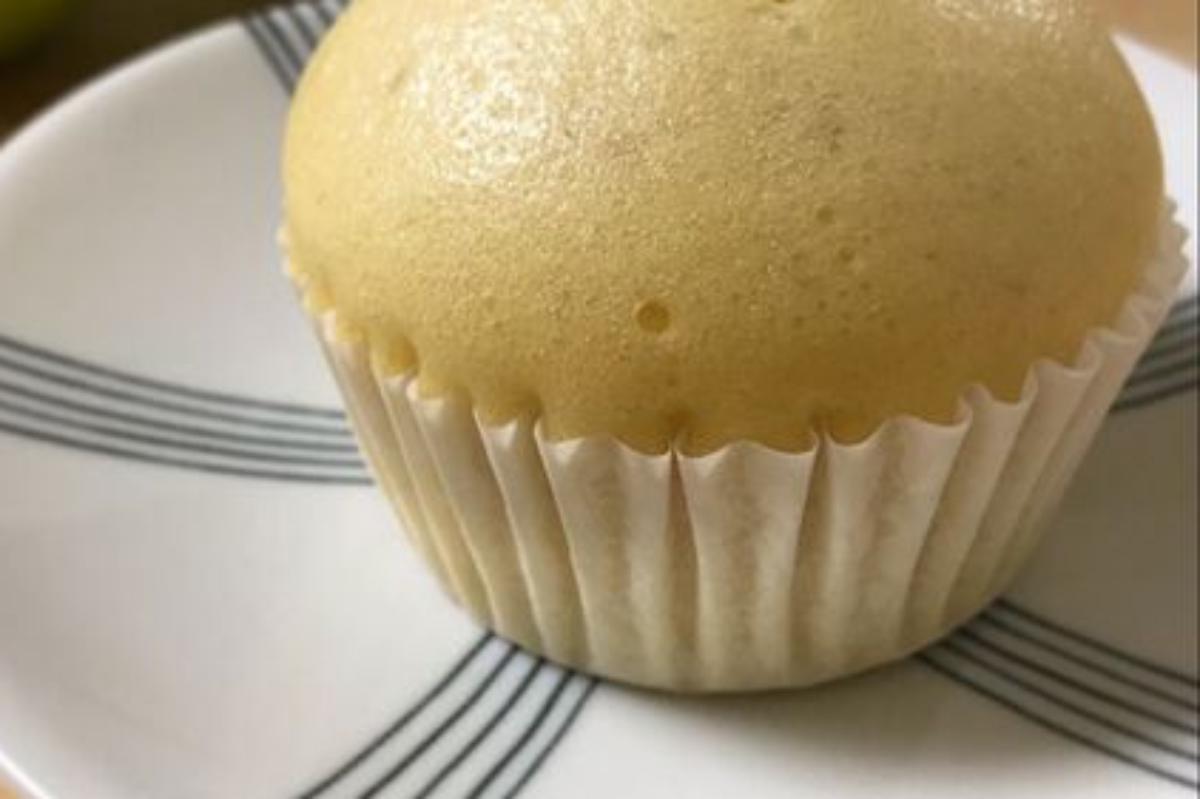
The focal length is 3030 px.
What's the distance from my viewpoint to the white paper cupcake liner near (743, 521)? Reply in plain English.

Around 0.235 metres.

